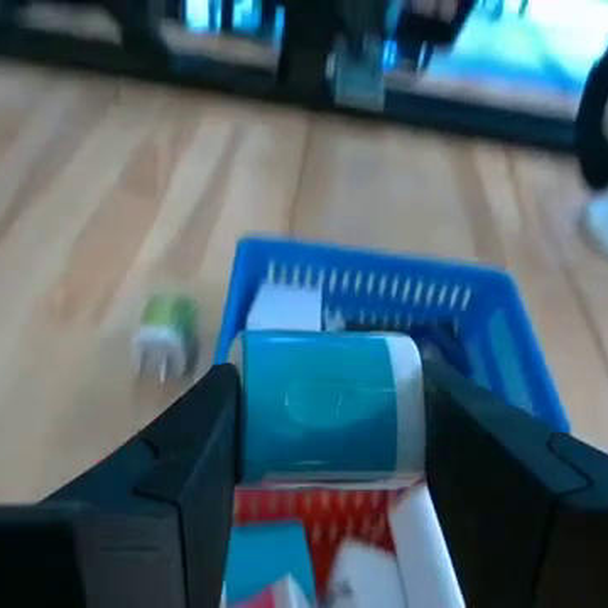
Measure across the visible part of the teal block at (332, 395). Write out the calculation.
Real span ≈ 2.8 cm
Edges: (332, 331), (332, 482)
Span in pixels = 482 - 331 = 151 px
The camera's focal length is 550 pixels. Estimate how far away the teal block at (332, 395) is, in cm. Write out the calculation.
Depth = focal length · real span / span in pixels = 550 · 2.8 / 151 = 10.2 cm
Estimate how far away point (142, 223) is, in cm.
39.3
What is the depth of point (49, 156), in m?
0.44
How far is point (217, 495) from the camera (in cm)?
8.0
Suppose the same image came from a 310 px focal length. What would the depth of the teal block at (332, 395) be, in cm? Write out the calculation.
Depth = focal length · real span / span in pixels = 310 · 2.8 / 151 = 5.7 cm
